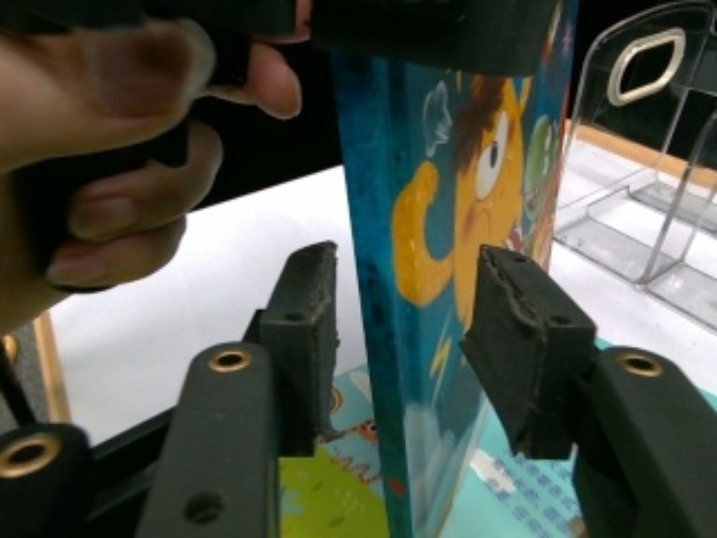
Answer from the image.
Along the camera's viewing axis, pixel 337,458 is 9.1 inches out.
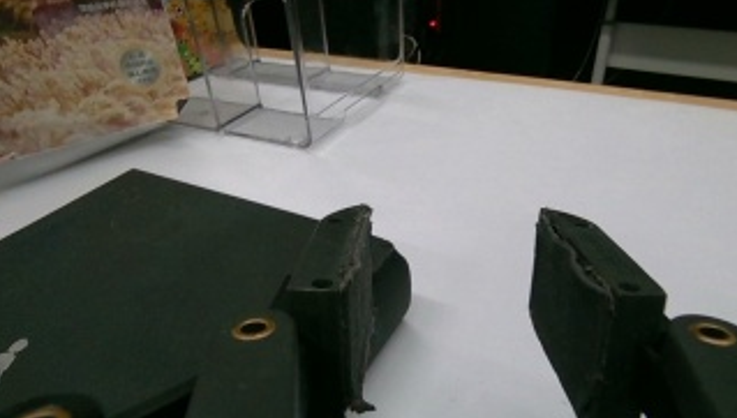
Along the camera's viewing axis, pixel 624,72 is 67.3 inches out.
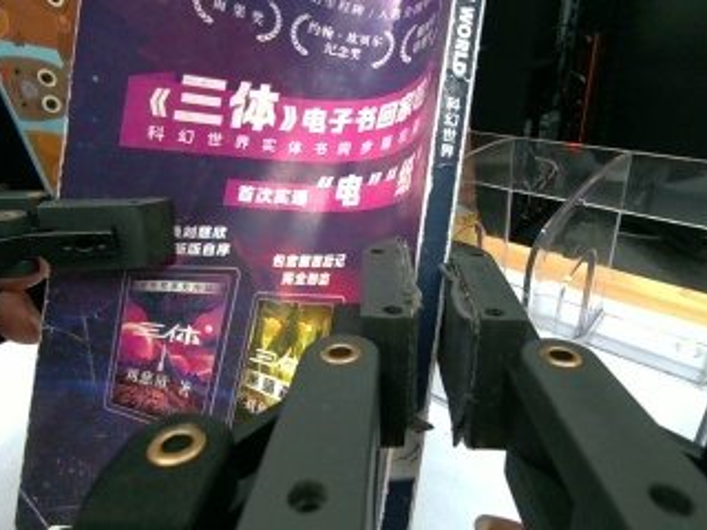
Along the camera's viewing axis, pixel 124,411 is 6.5 inches out.
